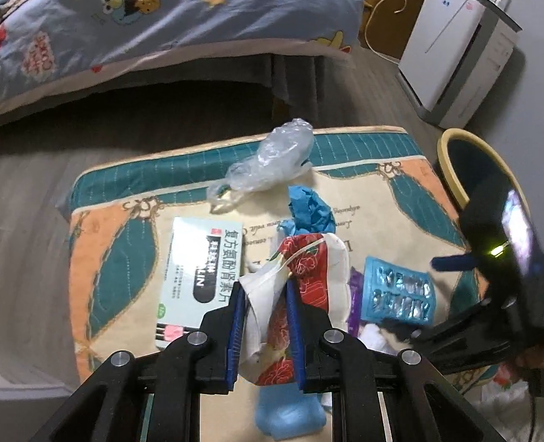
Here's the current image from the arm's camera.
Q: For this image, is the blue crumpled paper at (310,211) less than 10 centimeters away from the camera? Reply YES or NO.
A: NO.
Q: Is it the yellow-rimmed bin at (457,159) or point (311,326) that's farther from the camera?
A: The yellow-rimmed bin at (457,159).
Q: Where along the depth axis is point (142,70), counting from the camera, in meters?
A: 0.477 meters.
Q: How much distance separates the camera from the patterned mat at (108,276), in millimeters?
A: 221 millimeters.
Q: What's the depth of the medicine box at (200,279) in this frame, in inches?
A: 8.5 inches.
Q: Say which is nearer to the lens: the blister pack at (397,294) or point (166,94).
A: The blister pack at (397,294).
